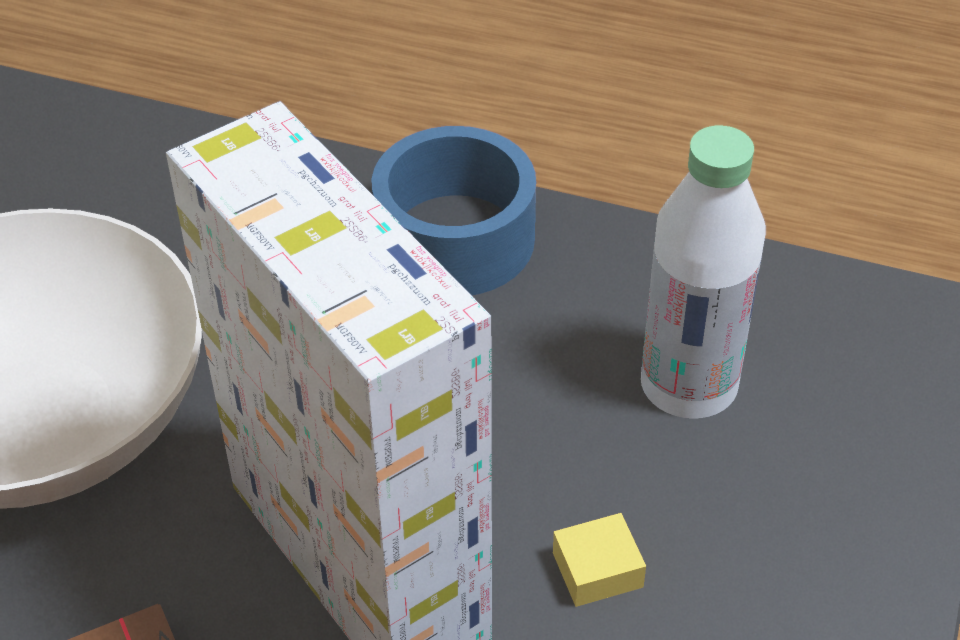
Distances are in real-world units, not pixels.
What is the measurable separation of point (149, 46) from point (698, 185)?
4.832 ft

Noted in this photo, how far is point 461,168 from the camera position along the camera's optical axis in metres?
0.972

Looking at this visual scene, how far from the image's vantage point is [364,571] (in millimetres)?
701

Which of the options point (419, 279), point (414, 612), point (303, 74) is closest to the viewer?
point (419, 279)

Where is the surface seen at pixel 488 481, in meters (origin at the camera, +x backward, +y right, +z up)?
(-0.679, 0.004, -0.068)

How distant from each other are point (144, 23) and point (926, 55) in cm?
102.8

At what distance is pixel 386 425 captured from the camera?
0.607 metres

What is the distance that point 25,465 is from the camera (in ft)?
2.779

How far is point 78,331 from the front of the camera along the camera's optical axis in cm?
90.4

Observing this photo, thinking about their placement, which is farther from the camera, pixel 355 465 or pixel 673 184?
pixel 673 184

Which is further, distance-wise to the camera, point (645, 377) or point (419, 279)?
point (645, 377)

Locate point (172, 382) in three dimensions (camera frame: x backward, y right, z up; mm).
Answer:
(-856, -164, -33)

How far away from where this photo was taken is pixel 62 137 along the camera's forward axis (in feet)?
3.373

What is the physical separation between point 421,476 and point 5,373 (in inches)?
13.54

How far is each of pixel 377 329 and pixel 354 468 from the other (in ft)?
0.241

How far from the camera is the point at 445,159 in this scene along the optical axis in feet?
3.172

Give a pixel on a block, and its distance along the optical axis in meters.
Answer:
(598, 559), 0.787 meters

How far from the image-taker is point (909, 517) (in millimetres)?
826
